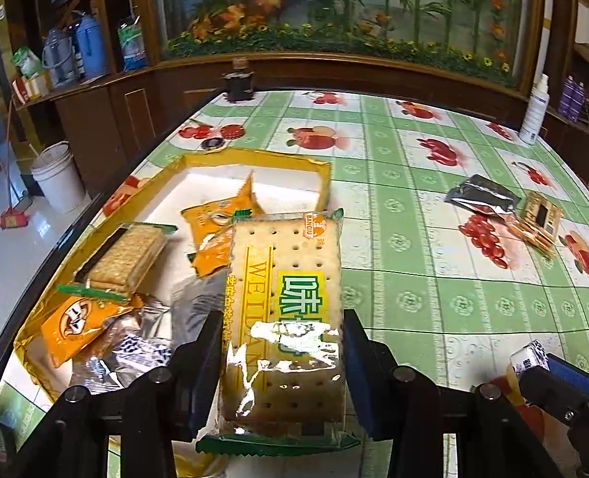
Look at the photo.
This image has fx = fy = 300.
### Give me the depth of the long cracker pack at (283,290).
about 11.5 cm

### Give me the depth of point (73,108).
about 112.6 cm

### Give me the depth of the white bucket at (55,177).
about 133.5 cm

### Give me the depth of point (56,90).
about 108.1 cm

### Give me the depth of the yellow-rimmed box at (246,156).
about 32.4 cm

